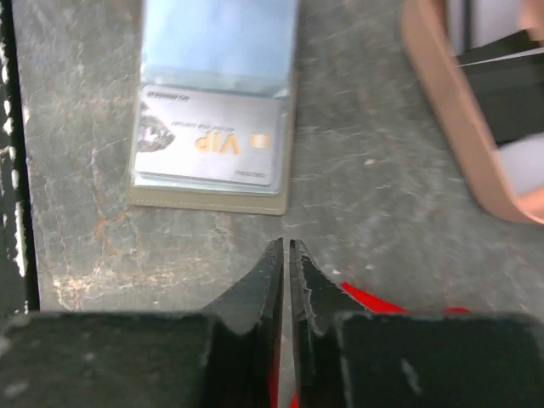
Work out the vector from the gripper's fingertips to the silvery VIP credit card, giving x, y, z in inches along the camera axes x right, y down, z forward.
(-2.0, -2.2, 3.3)
